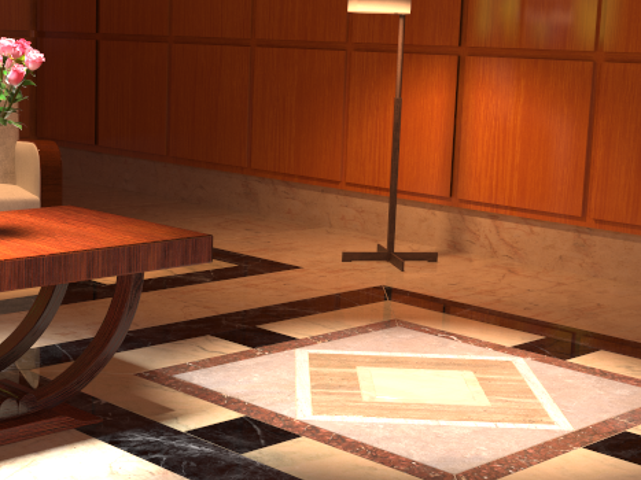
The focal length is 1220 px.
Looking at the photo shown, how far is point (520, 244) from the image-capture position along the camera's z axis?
634 cm

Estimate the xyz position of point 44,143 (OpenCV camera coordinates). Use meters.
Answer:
(-1.28, -0.45, 5.58)

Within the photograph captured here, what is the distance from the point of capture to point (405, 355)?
4.40m

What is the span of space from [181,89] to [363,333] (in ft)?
12.2

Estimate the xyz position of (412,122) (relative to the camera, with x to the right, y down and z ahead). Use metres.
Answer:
(0.50, -0.64, 6.68)

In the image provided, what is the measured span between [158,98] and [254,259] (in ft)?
7.97

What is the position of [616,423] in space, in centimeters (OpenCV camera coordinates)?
(89, 55, 373)

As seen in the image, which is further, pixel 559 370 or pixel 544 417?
pixel 559 370

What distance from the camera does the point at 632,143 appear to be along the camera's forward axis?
5.80 m

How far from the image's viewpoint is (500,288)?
223 inches

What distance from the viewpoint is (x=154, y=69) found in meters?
8.17

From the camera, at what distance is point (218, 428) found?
3493mm

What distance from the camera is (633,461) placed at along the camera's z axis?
11.1 feet

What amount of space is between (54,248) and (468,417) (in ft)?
4.45

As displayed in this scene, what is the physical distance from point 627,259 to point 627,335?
1127mm

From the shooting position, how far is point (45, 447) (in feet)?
10.7

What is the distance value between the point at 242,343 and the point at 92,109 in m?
4.64

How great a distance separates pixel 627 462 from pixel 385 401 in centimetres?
79

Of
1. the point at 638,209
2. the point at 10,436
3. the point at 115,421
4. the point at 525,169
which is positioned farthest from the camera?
the point at 525,169

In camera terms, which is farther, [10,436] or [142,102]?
[142,102]

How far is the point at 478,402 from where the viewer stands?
3871 millimetres

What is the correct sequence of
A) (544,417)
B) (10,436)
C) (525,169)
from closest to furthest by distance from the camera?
(10,436) → (544,417) → (525,169)

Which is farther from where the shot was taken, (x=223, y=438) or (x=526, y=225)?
(x=526, y=225)
